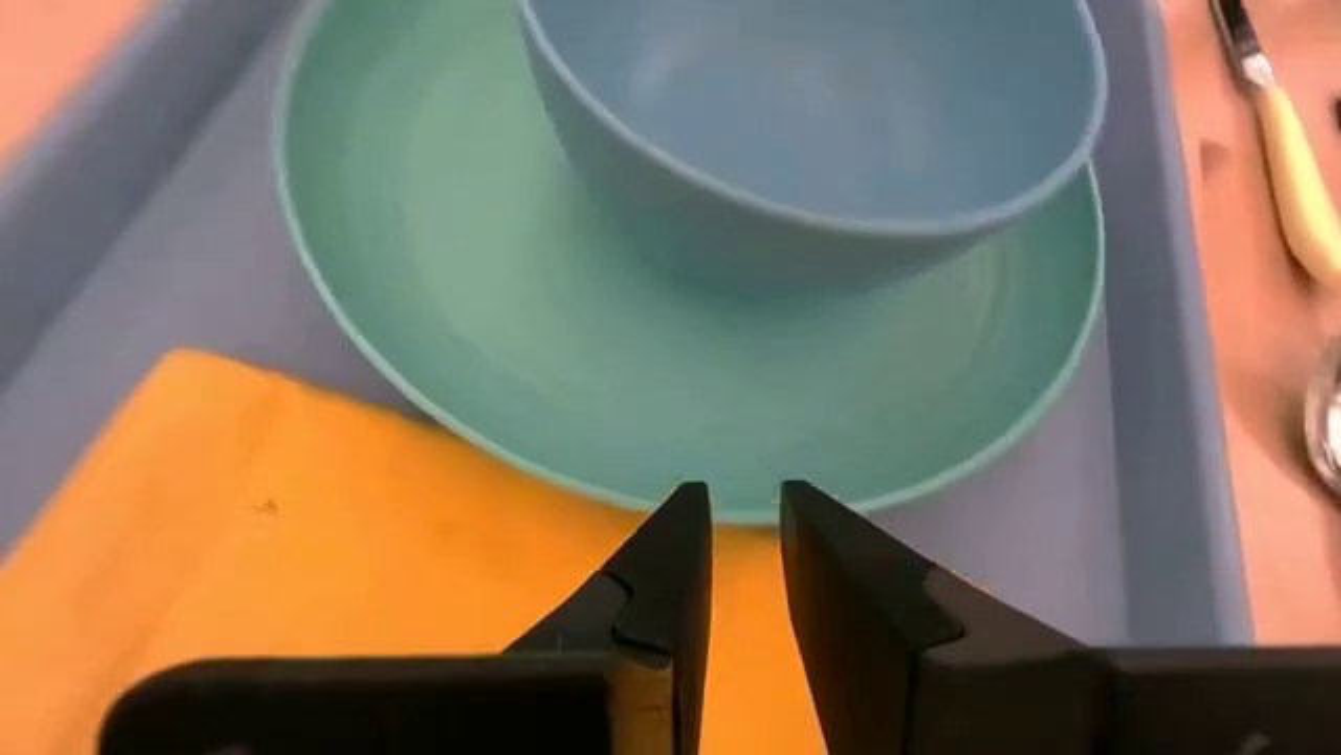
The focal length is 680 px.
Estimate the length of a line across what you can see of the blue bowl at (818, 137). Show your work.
Real size ~ 12.6 cm
Edges: (562, 143), (1094, 143)
Apparent size = 1094 - 562 = 532 px
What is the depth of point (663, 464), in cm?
18.4
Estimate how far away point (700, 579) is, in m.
0.079
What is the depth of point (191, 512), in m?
0.163
